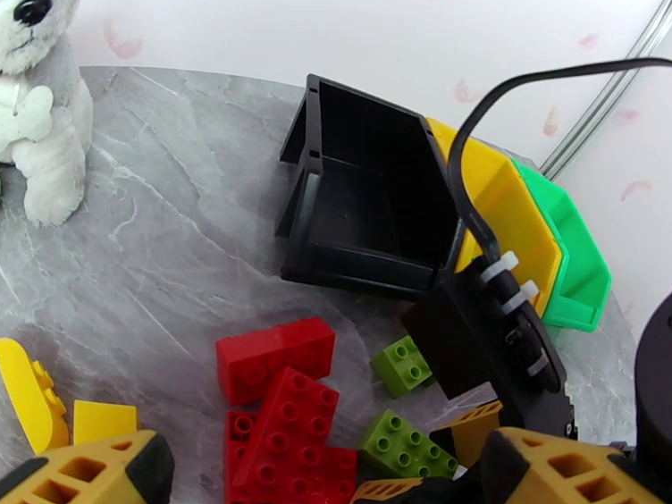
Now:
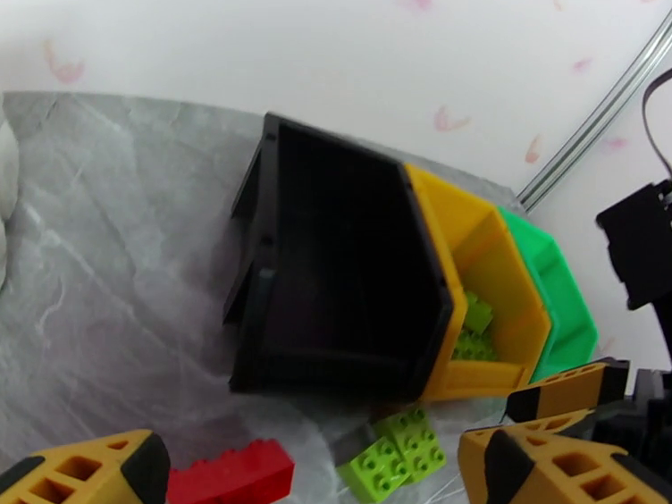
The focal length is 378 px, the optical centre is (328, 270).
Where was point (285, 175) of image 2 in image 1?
[325, 128]
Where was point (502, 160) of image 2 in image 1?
[522, 131]
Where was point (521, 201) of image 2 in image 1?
[543, 172]
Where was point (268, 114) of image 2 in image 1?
[310, 75]
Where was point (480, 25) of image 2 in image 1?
[489, 5]
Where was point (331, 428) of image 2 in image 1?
[367, 328]
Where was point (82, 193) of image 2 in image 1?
[150, 140]
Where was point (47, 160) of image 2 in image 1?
[115, 116]
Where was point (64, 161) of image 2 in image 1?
[131, 117]
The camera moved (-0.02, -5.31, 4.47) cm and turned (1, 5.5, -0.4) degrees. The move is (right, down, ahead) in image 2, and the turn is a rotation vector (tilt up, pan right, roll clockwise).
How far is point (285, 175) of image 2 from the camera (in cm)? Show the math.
Same point in image 1: (325, 128)
Lens distortion: too large to triangulate
Depth by eye ≈ 29.5 cm
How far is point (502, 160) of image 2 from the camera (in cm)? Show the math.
Same point in image 1: (522, 131)
Lens distortion: too large to triangulate
Depth by eye ≈ 57.8 cm
